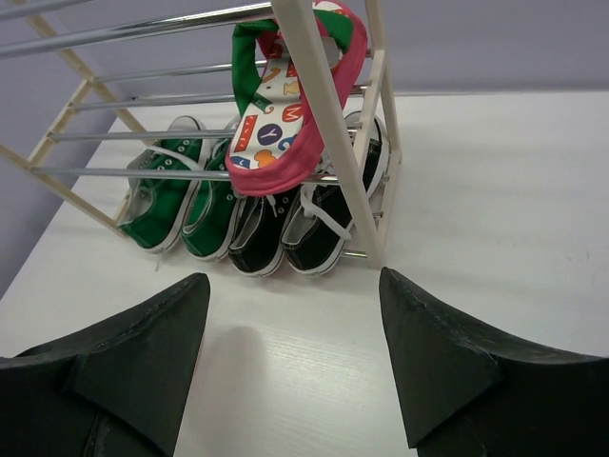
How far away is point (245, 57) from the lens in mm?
355

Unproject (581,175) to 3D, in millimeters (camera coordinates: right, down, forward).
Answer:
(342, -69, 461)

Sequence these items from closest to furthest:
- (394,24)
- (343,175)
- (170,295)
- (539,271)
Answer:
(170,295), (343,175), (539,271), (394,24)

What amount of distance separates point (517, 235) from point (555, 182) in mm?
91

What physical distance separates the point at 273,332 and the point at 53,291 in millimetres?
429

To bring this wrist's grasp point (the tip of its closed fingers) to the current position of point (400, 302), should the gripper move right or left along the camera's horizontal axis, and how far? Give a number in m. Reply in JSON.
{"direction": "right", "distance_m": 0.034}

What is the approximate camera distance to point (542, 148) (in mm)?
496

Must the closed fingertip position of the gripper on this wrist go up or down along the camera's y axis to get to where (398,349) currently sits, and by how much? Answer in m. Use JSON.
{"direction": "down", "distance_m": 0.020}

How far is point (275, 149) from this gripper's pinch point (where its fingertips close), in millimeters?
194

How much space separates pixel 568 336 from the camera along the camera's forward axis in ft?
1.263

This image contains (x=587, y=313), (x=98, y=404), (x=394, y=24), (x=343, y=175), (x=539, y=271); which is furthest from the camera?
(x=394, y=24)

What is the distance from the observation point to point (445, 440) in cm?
8.1

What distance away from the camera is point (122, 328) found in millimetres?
88

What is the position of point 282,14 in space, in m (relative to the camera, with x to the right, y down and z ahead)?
(-0.013, -0.117, 0.202)

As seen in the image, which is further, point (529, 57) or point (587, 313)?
point (529, 57)

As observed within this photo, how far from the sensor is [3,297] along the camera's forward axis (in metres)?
0.683

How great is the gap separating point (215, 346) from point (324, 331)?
15.1 cm

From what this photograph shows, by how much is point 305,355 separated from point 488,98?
18.08 inches

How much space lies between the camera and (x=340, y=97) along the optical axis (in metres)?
0.356

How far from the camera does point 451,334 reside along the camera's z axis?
82mm

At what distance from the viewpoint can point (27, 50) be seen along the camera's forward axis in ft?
0.936

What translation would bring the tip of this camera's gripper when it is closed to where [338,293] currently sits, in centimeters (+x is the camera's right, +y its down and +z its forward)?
(4.6, 6.1, 33.8)

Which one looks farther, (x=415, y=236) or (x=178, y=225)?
(x=178, y=225)

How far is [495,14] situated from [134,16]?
575 mm

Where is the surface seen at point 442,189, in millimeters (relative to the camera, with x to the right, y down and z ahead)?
(187, -56, 513)

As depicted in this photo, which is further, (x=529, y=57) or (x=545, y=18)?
(x=529, y=57)

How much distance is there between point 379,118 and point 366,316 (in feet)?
0.920
